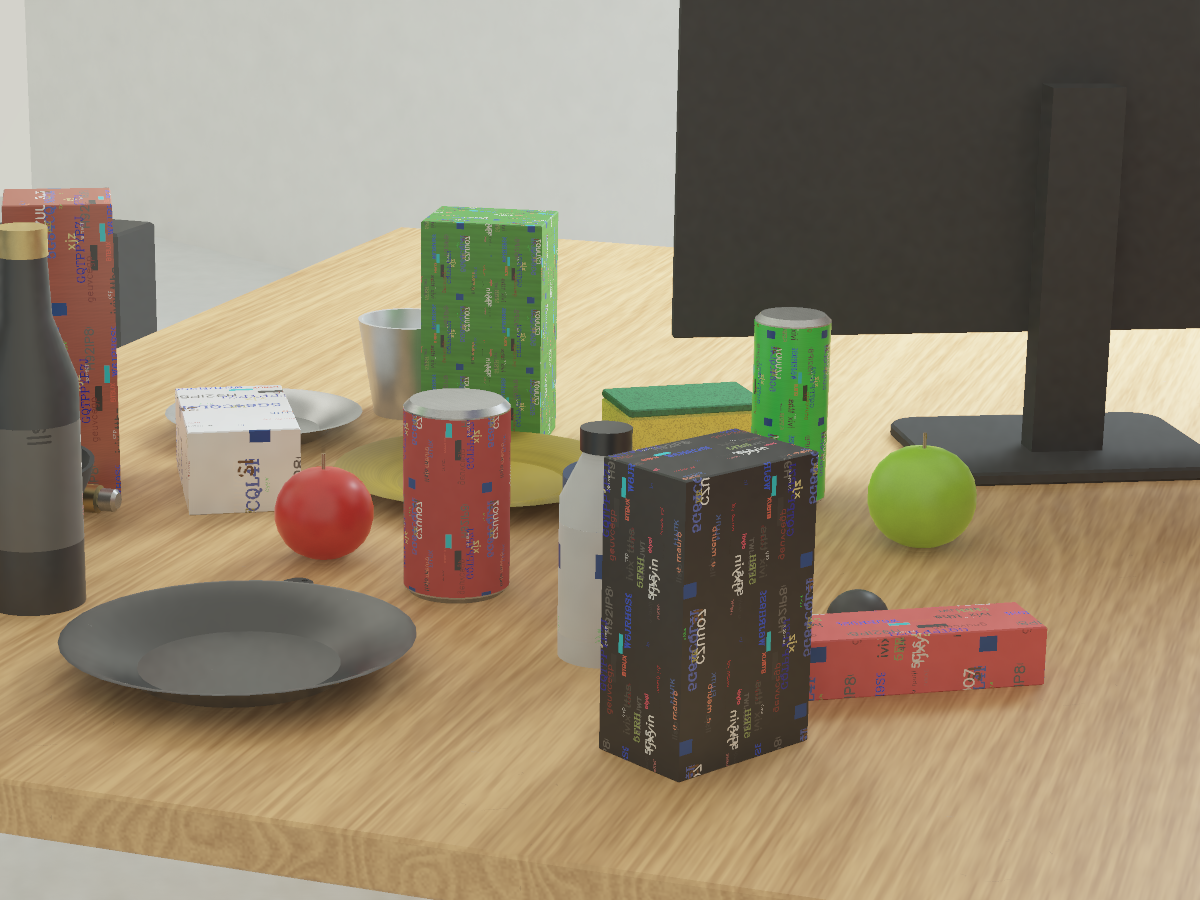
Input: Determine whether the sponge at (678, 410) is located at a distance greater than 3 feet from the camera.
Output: yes
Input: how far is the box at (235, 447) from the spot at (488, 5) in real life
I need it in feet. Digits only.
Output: 12
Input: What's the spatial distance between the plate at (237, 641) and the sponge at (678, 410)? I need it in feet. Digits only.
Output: 2
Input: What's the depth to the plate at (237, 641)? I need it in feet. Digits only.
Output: 5
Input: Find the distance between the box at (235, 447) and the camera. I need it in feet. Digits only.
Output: 6
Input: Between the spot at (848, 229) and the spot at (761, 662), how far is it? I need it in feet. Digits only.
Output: 2
